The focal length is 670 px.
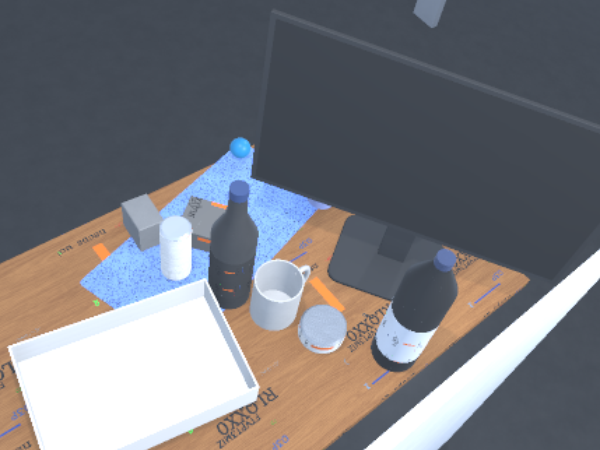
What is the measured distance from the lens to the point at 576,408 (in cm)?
206.0

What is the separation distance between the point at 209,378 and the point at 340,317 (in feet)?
0.816

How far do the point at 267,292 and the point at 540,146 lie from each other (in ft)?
1.819

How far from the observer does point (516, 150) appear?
3.289 ft

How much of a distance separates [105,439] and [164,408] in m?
0.096

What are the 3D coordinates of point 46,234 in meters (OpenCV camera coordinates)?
(-0.784, 0.029, 2.185)

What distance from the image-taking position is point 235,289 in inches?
46.07

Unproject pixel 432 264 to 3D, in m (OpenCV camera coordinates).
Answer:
(0.197, 0.059, 0.983)

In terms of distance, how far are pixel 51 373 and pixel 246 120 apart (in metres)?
1.624

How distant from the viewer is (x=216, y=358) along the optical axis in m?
1.162

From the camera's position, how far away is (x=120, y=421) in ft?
3.544

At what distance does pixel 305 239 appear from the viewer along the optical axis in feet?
4.387

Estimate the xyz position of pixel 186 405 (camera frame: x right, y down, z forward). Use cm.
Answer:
(-18.1, 29.3, 110.7)

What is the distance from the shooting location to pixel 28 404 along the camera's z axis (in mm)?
1024

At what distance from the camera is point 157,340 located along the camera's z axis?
3.832 feet

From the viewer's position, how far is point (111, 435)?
1066 mm
